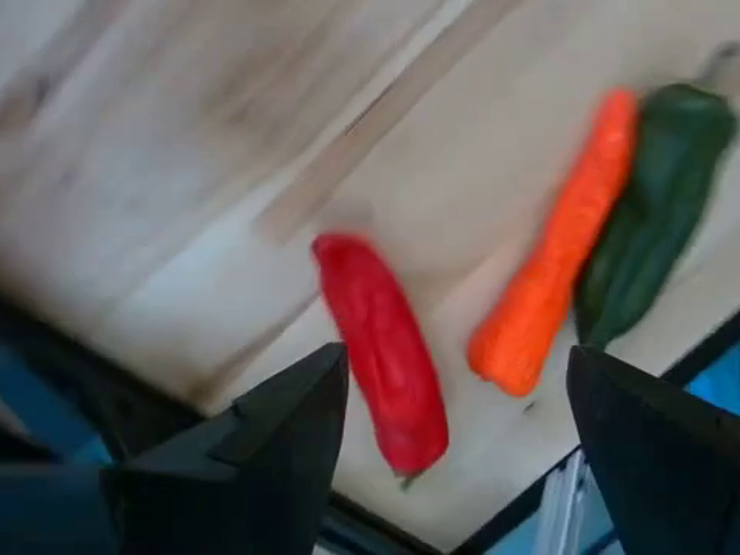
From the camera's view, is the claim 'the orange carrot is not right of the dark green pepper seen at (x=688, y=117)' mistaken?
No.
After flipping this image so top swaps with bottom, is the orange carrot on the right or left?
Right.
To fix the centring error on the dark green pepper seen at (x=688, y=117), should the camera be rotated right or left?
Right.
